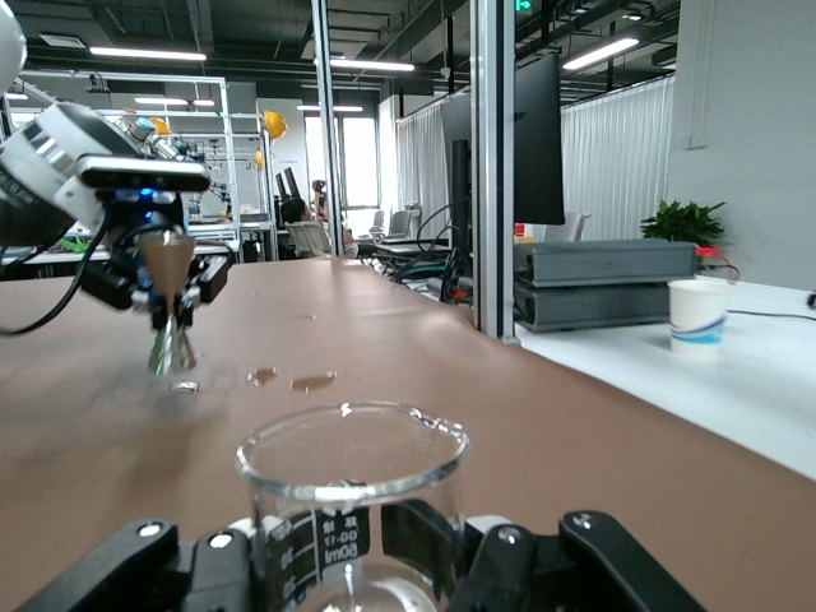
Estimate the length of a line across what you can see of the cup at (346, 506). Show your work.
True size ≈ 4.4 cm
Opposite edges: (254, 506), (455, 506)
Size in the image = 455 - 254 = 201 px
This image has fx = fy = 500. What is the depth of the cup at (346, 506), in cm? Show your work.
Depth = focal length · true size / size in the image = 500 · 4.4 / 201 = 10.9 cm
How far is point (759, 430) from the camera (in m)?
0.403
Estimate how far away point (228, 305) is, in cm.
94.6
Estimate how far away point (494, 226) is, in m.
0.596
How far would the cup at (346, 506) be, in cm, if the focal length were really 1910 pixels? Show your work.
Depth = focal length · true size / size in the image = 1910 · 4.4 / 201 = 41.8 cm
